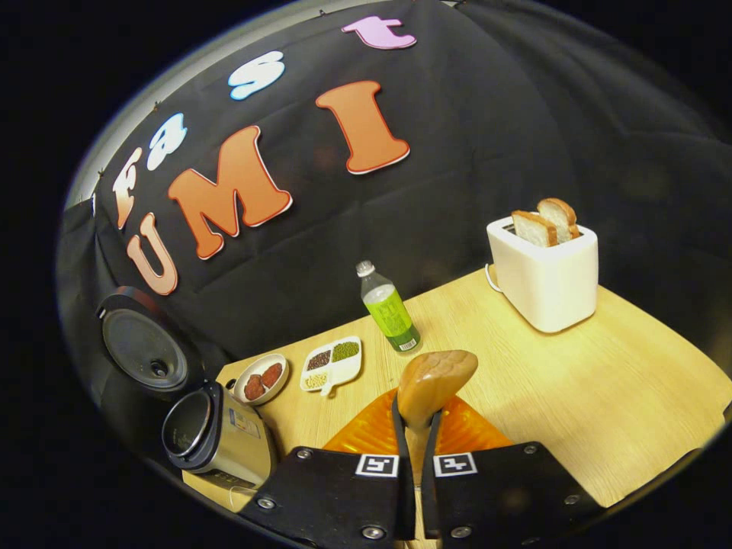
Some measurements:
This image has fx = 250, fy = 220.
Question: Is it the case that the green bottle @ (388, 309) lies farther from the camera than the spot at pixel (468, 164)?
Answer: no

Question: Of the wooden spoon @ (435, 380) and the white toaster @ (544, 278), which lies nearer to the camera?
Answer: The wooden spoon, by the look of it.

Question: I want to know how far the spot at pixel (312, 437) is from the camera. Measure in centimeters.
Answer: The camera is 32.2 cm from the spot at pixel (312, 437).

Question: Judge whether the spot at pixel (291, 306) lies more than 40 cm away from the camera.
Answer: yes

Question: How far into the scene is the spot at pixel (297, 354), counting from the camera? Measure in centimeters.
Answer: Maybe 62.7 cm.

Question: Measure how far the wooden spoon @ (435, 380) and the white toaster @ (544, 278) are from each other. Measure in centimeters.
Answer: 25.0 cm or so.

